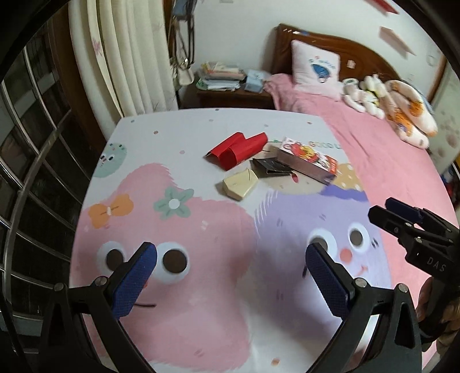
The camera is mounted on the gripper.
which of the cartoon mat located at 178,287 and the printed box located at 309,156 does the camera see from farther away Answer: I'd go with the printed box.
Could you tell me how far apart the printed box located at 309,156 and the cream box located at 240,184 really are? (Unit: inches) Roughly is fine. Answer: Just about 6 in.
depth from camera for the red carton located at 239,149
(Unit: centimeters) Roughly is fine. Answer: Close to 32 cm.
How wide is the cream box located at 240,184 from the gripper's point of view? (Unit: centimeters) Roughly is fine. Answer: About 4 cm, judging by the image.
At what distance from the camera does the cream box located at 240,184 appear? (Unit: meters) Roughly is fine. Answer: It's roughly 0.31 m from the lens.
